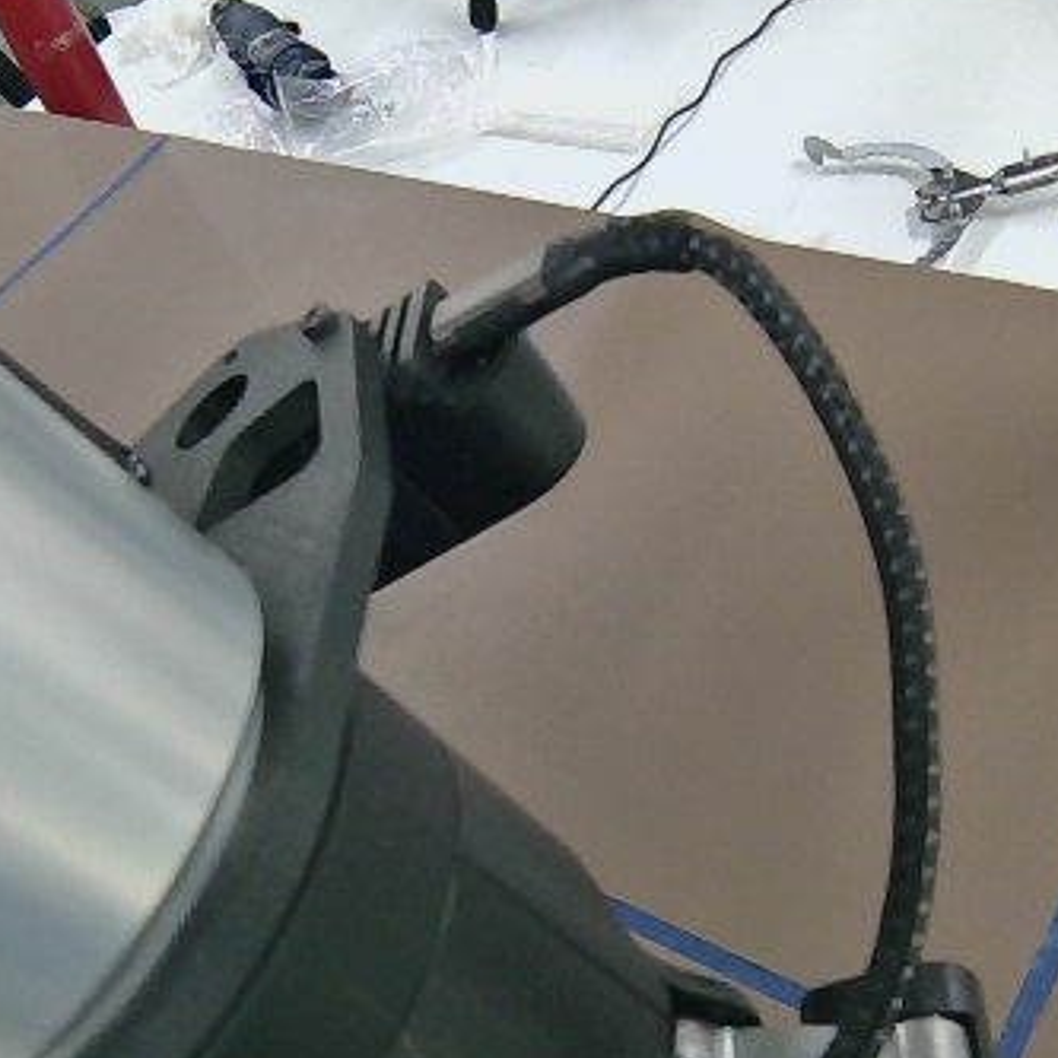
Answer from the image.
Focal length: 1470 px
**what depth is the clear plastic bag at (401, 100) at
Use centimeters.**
125.6

